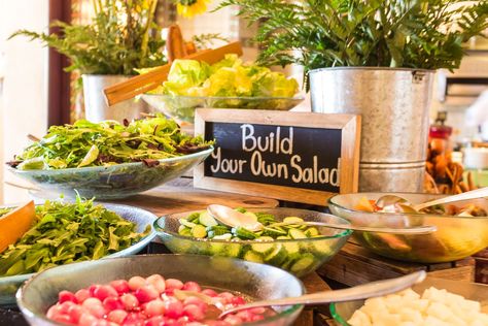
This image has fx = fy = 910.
> The glass bowl at (111, 176) and the bowl of sliced cucumber at (260, 242): which one is nearer to the camera? Answer in JSON.
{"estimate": "bowl of sliced cucumber"}
> Along whichever side is longest, how long is the bowl of mixed greens at (110, 157)? Measure in m. Answer in JSON.
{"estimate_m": 0.4}
> Please report the distance between the lens and the bowl of mixed greens at (110, 157). Measure in m. Answer in JSON.
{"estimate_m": 1.6}
> How long is the glass bowl at (111, 176) please? Measure in m. Answer in JSON.
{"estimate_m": 0.3}
